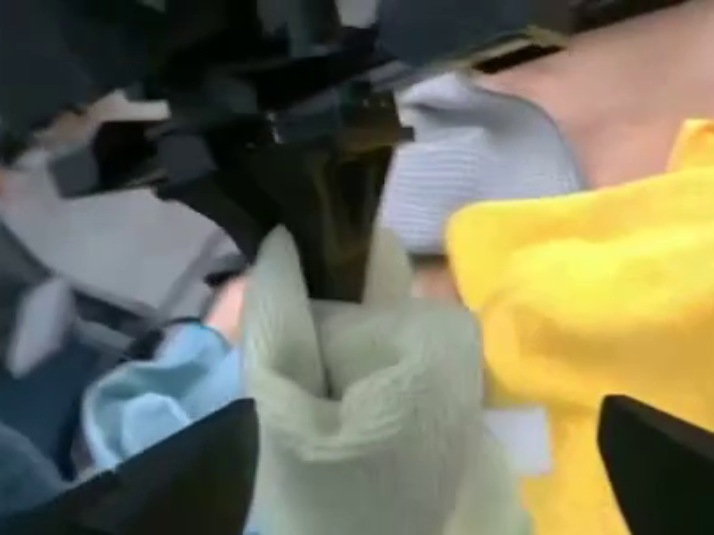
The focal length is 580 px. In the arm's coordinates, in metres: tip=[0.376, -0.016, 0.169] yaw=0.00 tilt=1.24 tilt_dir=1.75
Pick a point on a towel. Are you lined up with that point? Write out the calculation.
Towel: pixel (362, 418)
Where the gripper would land if lowered vertically: below the picture
Gap right in the picture ≈ -0.024 m
Gap up in the picture ≈ 0.022 m
Picture right, in the arm's axes = (cos(yaw), sin(yaw)) = (cos(0.00), sin(0.00)) = (1.000, 0.000)
Picture up, in the arm's axes = (-sin(yaw), cos(yaw)) = (0.000, 1.000)
Move = gap right · picture right + gap up · picture up = -0.024 · (1.000, 0.000) + 0.022 · (0.000, 1.000) = (-0.024, 0.022) m
Target = tip + move = (0.376, -0.016) + (-0.024, 0.022) = (0.352, 0.006) m
Length of the move = √((-0.024)² + 0.022²) = 0.033 m
Lined up (within 0.02 m)? 0.033 ≥ 0.02, so no
